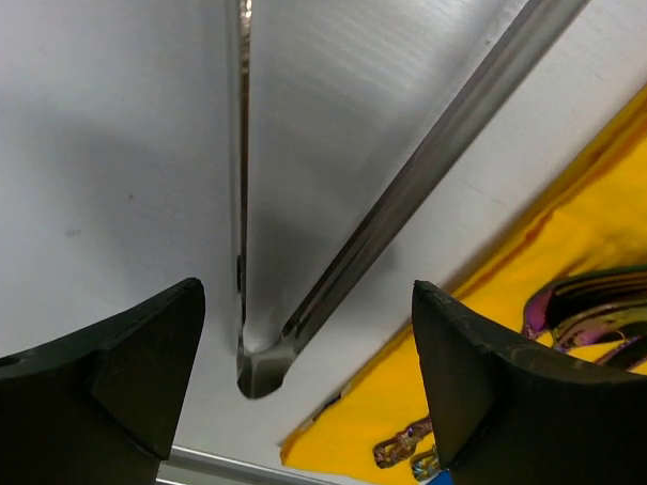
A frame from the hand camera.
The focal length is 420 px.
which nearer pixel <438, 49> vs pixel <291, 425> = pixel <438, 49>
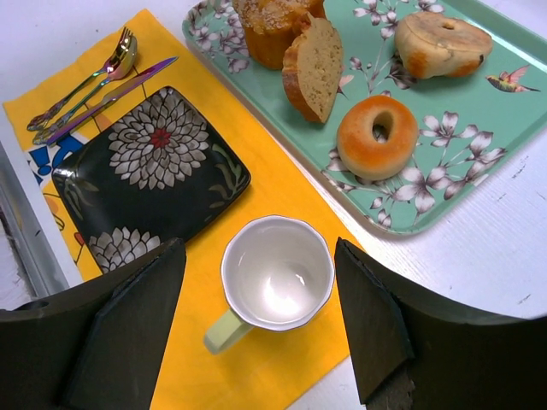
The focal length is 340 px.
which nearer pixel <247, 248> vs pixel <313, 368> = pixel <247, 248>
